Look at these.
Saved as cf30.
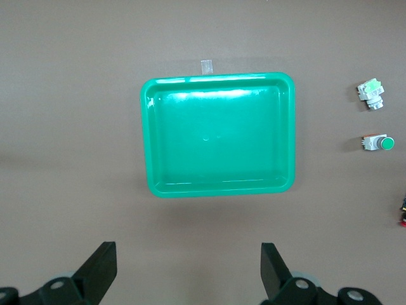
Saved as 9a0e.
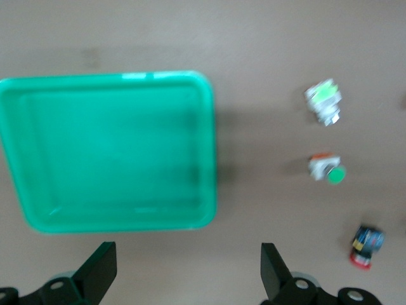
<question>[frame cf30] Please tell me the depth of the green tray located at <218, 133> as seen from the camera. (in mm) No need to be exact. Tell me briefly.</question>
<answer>About 565 millimeters.</answer>
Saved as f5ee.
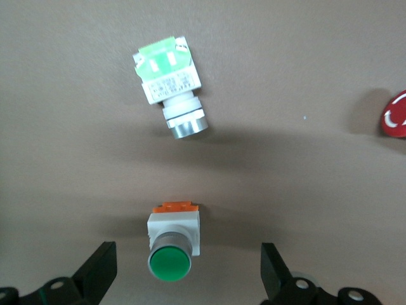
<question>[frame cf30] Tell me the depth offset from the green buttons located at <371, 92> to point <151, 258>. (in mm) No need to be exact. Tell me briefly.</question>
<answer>About 87 millimeters further away.</answer>
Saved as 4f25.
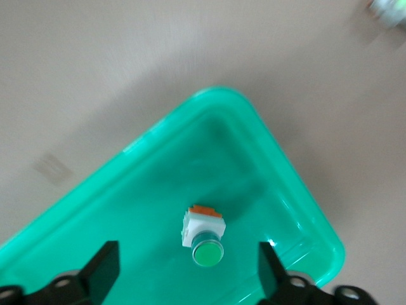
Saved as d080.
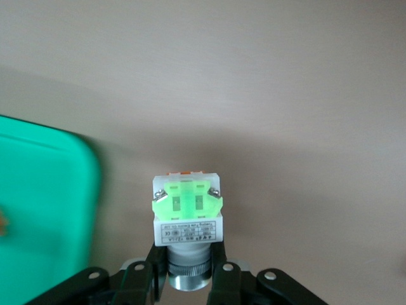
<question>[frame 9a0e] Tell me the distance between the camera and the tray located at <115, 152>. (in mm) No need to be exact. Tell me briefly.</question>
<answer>Approximately 422 millimeters.</answer>
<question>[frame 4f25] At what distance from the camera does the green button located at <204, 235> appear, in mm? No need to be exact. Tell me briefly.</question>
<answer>239 millimeters or so.</answer>
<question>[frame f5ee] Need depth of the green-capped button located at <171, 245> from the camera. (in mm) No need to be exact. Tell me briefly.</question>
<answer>The depth is 155 millimeters.</answer>
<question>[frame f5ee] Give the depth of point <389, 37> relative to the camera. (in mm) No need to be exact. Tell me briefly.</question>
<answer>I'd say 177 millimeters.</answer>
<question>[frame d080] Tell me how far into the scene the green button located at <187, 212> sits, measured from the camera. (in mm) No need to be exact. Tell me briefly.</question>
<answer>About 138 millimeters.</answer>
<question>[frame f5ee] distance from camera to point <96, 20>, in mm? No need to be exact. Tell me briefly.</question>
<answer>About 170 millimeters.</answer>
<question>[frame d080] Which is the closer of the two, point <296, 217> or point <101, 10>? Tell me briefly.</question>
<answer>Point <101, 10> sits closer.</answer>
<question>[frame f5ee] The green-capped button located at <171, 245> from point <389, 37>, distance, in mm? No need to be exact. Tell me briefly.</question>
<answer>It's about 211 millimeters.</answer>
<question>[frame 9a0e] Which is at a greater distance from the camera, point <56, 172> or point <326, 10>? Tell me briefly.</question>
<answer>I think point <56, 172>.</answer>
